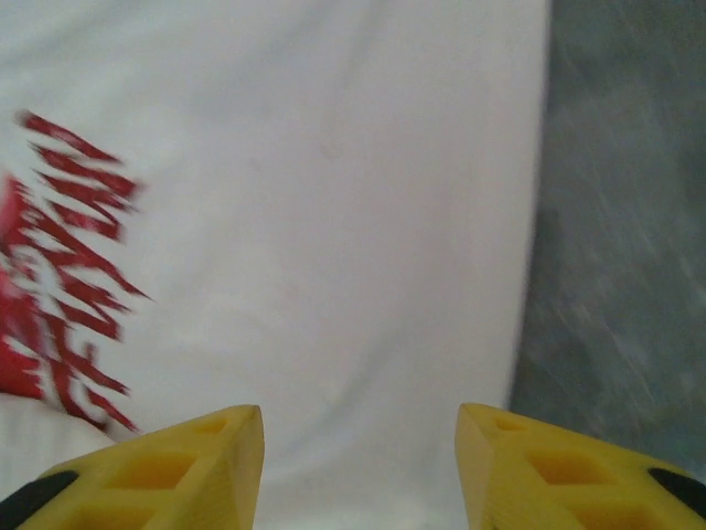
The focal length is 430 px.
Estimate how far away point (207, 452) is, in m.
0.069
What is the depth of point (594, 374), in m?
0.143
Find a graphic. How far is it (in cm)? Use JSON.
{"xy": [47, 297], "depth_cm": 22.5}
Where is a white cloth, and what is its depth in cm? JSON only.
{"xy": [334, 154], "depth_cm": 16.9}
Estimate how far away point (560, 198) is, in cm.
14.4
